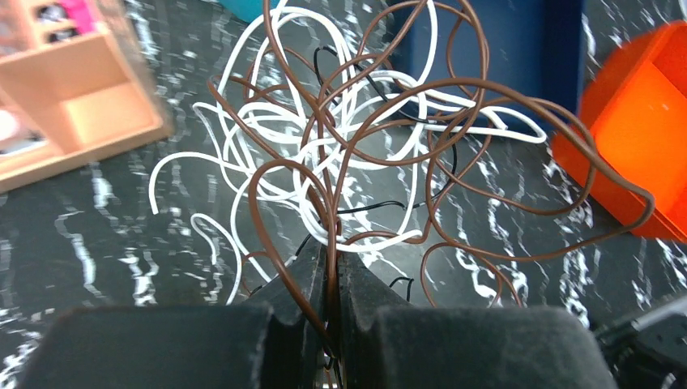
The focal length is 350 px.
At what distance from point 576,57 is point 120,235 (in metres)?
0.489

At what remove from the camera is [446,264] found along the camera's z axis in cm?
39.0

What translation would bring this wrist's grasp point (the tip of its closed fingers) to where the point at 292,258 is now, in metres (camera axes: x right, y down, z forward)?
(-0.043, 0.043, 0.207)

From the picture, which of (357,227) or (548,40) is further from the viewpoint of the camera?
(548,40)

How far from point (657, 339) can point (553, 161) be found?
0.879 feet

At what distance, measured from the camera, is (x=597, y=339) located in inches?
16.87

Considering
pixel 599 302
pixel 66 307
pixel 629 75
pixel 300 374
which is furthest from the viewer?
pixel 599 302

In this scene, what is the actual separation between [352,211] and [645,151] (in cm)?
38.4

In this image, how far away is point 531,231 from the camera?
409 mm

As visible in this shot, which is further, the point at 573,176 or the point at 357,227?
the point at 573,176

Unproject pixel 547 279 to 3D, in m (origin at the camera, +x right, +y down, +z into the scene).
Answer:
(0.250, 0.097, 0.414)

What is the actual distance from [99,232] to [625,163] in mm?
595

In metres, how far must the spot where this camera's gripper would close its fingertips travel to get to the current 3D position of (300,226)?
0.215

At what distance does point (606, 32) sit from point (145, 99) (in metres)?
0.520

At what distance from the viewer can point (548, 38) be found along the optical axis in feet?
1.303

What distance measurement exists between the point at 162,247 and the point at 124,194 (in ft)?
0.202

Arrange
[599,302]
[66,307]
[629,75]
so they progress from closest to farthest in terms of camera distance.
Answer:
[66,307], [629,75], [599,302]

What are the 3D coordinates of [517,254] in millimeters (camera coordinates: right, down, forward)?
(210, 66, 406)

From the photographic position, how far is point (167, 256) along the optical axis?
1.108 feet

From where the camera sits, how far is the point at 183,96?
33.8cm

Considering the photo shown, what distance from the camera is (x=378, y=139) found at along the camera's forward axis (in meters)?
0.374

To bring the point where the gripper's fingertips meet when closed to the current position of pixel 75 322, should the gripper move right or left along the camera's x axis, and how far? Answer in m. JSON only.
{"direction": "left", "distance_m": 0.022}

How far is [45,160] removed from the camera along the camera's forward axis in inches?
11.34

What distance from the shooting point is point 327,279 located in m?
0.103

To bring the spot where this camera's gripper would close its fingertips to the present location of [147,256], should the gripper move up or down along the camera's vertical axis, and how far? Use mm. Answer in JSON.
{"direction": "down", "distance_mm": 39}

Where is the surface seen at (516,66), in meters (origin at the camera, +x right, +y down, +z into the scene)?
(0.206, -0.152, 0.399)

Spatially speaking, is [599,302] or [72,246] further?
[599,302]
